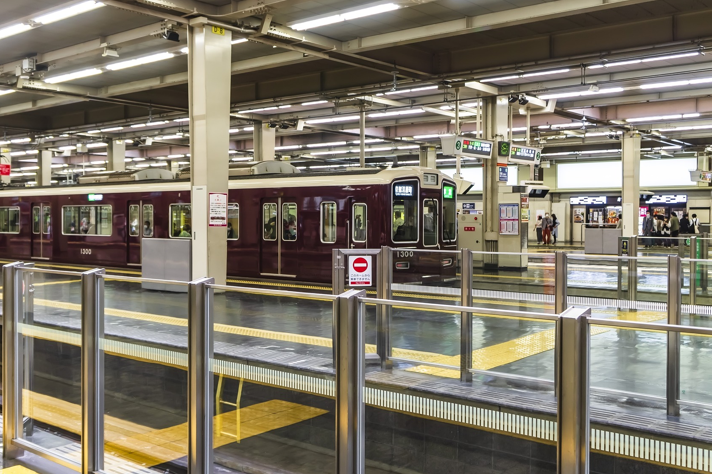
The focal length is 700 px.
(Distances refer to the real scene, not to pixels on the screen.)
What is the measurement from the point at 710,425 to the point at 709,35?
12.2m

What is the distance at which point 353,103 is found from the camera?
2085 centimetres

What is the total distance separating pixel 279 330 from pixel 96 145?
3284cm

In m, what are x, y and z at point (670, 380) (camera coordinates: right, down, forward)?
(2.15, 0.98, 4.84)

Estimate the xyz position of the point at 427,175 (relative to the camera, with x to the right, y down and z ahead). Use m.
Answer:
(1.51, -1.30, 14.84)

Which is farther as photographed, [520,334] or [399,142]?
[399,142]

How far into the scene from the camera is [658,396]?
177 inches

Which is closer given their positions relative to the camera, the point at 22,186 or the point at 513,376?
the point at 513,376

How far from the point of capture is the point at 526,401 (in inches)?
133

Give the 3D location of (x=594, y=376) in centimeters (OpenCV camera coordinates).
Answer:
(116, 68, 344)

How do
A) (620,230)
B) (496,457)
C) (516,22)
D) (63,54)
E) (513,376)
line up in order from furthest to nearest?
(620,230)
(63,54)
(516,22)
(513,376)
(496,457)

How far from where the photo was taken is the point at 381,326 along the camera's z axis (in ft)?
15.4

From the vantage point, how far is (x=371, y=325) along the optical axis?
3819mm

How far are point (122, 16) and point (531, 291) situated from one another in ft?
33.2

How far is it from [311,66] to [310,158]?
17977mm

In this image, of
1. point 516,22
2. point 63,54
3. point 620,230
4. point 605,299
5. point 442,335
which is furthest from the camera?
point 620,230

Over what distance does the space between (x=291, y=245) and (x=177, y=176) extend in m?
4.82

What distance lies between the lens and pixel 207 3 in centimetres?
1306

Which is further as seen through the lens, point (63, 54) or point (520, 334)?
point (63, 54)

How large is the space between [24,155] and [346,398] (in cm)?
4498

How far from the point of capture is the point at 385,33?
14925 millimetres

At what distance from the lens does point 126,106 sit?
2513 centimetres

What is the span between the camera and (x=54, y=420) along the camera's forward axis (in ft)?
18.0
